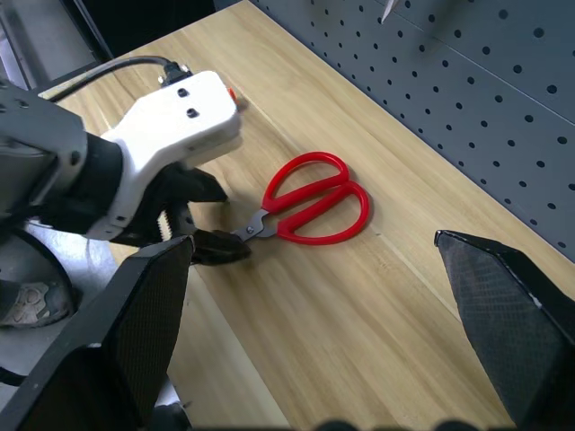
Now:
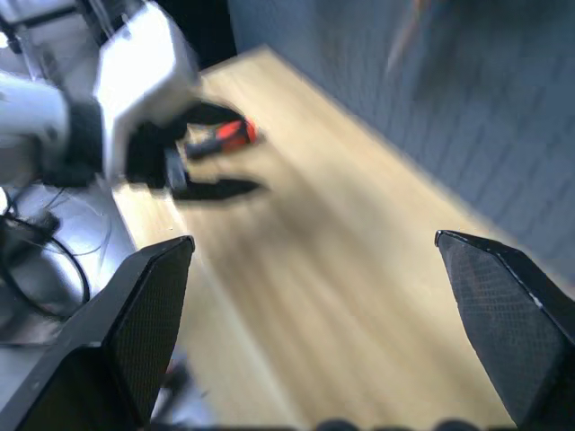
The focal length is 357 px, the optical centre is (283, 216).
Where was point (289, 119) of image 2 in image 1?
[274, 81]
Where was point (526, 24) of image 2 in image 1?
out of view
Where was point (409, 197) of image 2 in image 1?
[409, 169]
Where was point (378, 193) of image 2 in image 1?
[375, 165]
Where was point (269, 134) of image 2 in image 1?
[253, 100]
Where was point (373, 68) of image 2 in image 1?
[368, 18]
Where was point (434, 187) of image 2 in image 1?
[437, 156]
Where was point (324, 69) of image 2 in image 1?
[312, 21]
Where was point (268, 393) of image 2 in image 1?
[257, 397]
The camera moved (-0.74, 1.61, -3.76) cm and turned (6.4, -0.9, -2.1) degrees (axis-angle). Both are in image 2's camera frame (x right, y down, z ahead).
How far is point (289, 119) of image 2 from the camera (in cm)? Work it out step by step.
In image 1: (274, 81)
Lens distortion: small
With the camera's turn undone = (274, 81) rotated by (-6.4, 0.9, 2.1) degrees = (284, 125)
Disparity in y = 125 - 119 = 6 px, too small to triangulate
Estimated depth ≈ 43.2 cm
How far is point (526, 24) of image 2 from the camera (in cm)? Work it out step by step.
In image 1: out of view, so can't triangulate
Estimated depth ≈ 21.4 cm
